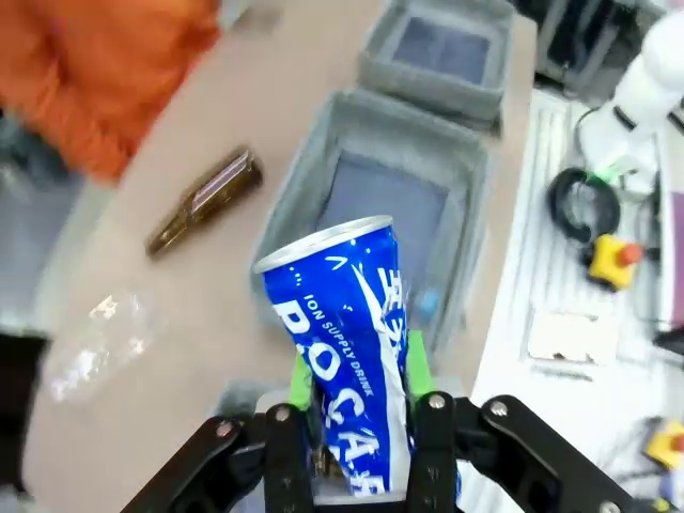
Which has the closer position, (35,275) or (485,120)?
(485,120)

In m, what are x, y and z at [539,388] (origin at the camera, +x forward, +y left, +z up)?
(0.561, -0.326, -0.208)

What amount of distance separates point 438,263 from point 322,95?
1.106ft

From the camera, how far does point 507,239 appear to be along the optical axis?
1.654 feet

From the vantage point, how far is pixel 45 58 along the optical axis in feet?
1.516

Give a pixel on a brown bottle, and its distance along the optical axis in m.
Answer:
(204, 204), 0.493 m

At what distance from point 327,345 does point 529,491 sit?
7.5cm

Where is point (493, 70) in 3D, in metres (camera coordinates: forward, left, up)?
(0.590, -0.266, 0.339)

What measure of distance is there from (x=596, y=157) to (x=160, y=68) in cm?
86.9

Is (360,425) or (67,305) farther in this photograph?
(67,305)

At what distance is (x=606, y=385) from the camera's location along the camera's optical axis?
1.805 ft

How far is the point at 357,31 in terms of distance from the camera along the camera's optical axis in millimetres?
655

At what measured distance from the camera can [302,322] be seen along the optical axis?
0.117 meters

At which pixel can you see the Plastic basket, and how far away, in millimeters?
(321, 160), 463 millimeters

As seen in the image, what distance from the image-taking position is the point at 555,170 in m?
0.691

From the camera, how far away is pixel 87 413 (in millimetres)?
450

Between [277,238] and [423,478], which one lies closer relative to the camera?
[423,478]

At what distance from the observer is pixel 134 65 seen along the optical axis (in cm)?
57.0

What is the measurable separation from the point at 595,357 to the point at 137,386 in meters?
0.660
